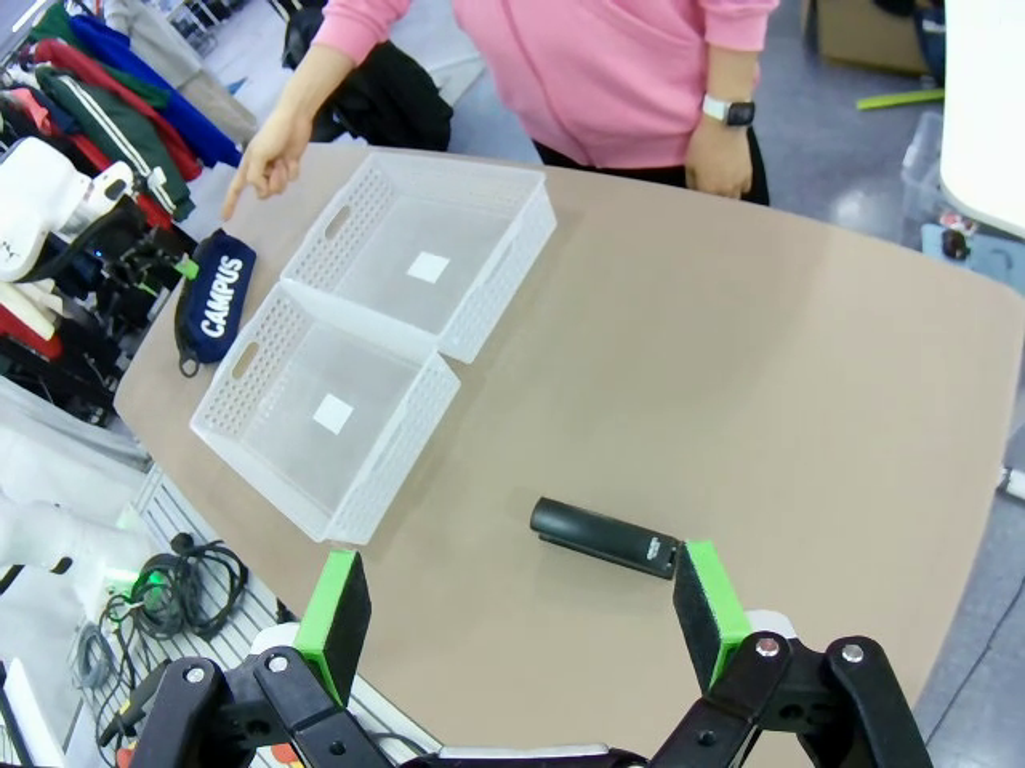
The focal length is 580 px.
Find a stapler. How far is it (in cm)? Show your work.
Location: (609, 541)
Opposite edges: (598, 557), (611, 517)
Apparent size = √((611 − 598)² + (557 − 517)²) = 42 px
Real size ≈ 3.2 cm
Distance from the camera = focal length × real size ÷ apparent size = 580 × 3.2 ÷ 42 = 44.2 cm
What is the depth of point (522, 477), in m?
0.522
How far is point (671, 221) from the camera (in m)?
0.575
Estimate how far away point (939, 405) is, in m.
0.394
